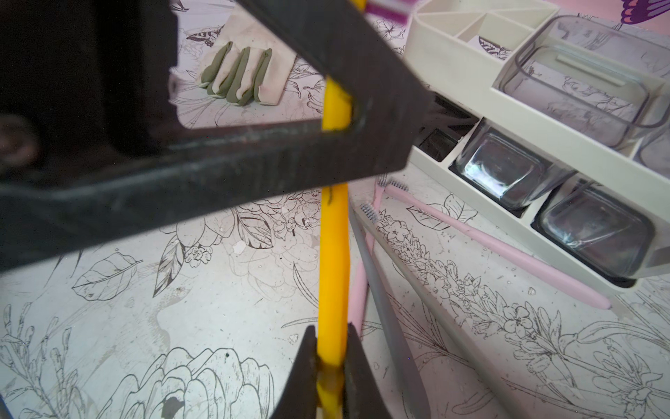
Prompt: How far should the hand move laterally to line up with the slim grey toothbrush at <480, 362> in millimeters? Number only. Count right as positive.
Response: 109

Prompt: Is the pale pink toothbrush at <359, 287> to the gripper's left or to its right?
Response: right

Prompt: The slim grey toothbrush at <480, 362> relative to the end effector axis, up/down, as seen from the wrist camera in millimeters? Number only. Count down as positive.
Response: 83

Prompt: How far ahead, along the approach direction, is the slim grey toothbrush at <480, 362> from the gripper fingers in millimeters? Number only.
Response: 43

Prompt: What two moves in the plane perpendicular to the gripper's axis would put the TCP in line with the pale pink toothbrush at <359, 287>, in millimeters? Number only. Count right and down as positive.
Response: 24, 54

